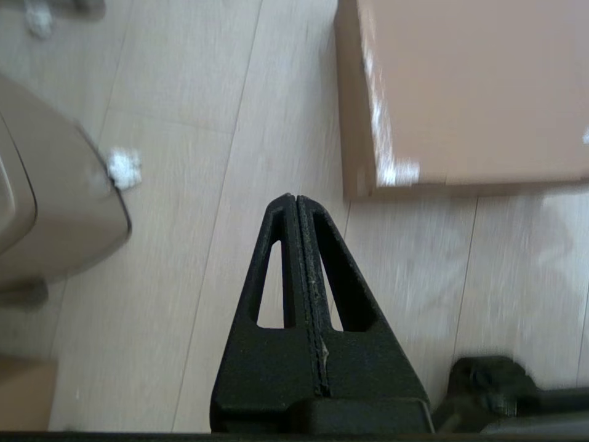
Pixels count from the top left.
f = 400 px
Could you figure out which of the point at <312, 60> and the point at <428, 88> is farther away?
the point at <312, 60>
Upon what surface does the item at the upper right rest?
On the light wood-look floor.
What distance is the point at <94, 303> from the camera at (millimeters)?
610 millimetres
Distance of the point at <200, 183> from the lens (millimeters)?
645 millimetres
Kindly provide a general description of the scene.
The view looks down past the closed, black, tapering fingers of a gripper towards a pale floor with plank-like lines. A brown box with shiny tape along its edge lies at the upper right, and a beige, rounded object with a small white item beside it is at the left. Part of another brown box appears at the lower left, and a dark object is at the lower right.
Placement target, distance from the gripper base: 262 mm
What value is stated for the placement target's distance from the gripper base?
262 mm
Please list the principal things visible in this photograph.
A black gripper, brown boxes, a beige rounded object, a small white item, a black object and a floor.
